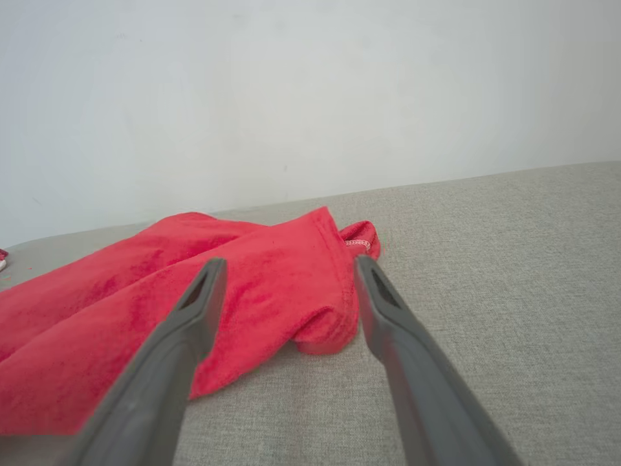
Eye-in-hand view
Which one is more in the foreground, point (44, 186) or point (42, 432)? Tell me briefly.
point (42, 432)
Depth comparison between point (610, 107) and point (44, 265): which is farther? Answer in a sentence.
That's point (610, 107).
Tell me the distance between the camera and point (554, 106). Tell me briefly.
Approximately 51.4 cm.
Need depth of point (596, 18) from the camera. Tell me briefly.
Roughly 45.0 cm.
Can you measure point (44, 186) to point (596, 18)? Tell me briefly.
105.0 cm
